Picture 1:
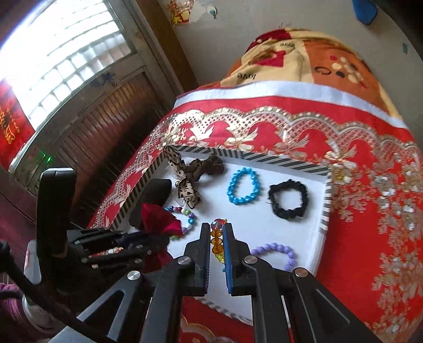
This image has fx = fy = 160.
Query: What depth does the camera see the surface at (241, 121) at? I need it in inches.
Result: 13.3 in
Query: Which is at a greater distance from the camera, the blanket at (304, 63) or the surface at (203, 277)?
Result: the blanket at (304, 63)
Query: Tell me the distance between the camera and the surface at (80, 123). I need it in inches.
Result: 14.5 in
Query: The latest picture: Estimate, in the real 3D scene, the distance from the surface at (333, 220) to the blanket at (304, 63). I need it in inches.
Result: 16.3 in
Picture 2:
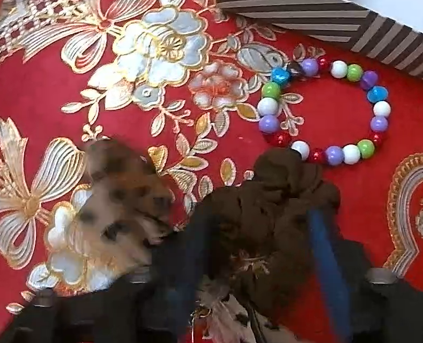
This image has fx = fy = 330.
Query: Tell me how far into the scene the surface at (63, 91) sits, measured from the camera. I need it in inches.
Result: 6.2 in
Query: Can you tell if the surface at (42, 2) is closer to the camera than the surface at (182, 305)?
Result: no
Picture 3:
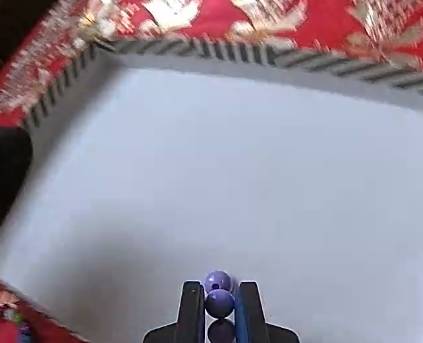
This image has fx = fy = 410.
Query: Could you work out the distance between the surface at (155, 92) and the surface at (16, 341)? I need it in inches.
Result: 8.9 in
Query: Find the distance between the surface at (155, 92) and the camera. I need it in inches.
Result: 13.4 in
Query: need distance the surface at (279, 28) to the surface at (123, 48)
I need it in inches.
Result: 5.5 in
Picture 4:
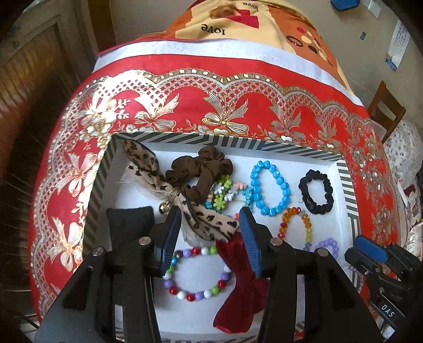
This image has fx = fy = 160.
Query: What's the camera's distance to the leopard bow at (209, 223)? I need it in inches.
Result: 5.5 in
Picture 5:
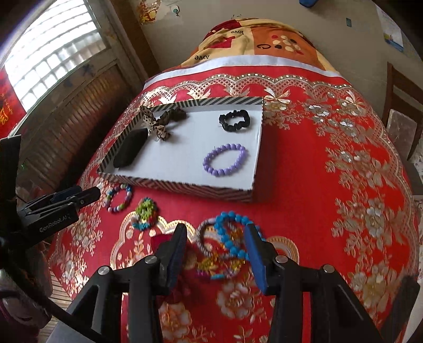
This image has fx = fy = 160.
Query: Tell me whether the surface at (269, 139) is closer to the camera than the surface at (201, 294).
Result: no
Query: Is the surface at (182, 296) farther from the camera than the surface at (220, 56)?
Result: no
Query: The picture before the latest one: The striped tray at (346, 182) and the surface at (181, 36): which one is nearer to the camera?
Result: the striped tray at (346, 182)
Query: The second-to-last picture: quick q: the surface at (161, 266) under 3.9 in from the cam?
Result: yes
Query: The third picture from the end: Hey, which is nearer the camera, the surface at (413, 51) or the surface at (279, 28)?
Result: the surface at (413, 51)
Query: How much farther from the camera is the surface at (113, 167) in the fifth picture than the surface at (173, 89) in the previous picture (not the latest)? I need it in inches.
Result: 4.2 in
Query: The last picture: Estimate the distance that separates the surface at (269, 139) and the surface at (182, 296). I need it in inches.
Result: 11.2 in
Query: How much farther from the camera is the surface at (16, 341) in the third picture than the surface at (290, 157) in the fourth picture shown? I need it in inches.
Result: 1.4 in
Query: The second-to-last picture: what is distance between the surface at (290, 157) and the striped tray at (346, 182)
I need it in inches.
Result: 4.1 in
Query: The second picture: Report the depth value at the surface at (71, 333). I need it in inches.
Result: 2.9 in
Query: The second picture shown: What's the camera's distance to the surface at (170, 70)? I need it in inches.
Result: 6.4 in
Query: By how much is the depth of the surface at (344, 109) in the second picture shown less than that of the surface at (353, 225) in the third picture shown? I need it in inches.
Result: 2.5 in
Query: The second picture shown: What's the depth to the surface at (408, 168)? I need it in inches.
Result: 6.1 in
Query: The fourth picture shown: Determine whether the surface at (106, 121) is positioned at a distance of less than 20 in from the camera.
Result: yes
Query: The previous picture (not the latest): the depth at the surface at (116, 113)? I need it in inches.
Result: 8.6 in
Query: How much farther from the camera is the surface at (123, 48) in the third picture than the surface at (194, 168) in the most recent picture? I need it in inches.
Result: 3.1 in
